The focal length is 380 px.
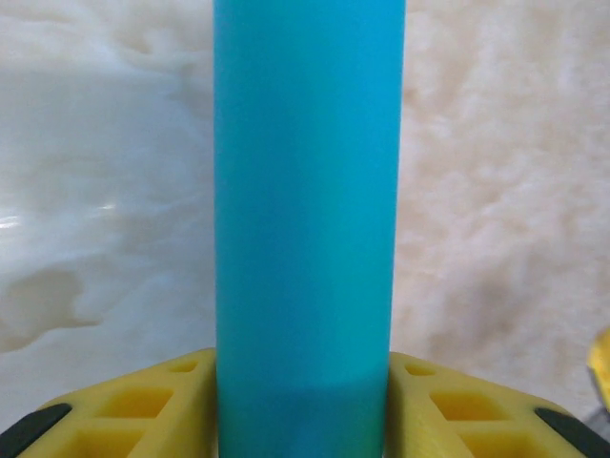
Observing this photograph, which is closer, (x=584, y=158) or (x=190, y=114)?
(x=190, y=114)

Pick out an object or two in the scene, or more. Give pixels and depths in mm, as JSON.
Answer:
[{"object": "sheet", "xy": [496, 191], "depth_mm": 288}]

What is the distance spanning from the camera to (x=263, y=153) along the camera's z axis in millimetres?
60

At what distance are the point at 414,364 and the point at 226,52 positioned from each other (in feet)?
0.242

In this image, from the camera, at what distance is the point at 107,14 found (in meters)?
0.140

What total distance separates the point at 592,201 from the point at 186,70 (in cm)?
42.0

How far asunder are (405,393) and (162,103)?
0.140m

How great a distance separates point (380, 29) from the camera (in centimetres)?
6.4

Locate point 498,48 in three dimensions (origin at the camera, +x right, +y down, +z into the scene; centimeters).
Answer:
(14.4, -13.3, 26.9)

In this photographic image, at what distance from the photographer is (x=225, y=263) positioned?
6.7 cm

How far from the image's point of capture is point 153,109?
0.500 feet

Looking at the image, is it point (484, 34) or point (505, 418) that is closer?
point (505, 418)

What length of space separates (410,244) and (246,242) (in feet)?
0.650

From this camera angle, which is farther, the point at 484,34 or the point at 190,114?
the point at 484,34

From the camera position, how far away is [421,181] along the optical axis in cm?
24.2

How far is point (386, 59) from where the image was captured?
0.214ft

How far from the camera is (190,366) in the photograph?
8.2cm

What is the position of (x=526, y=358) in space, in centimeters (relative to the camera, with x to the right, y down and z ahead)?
(21.4, 11.8, 34.9)
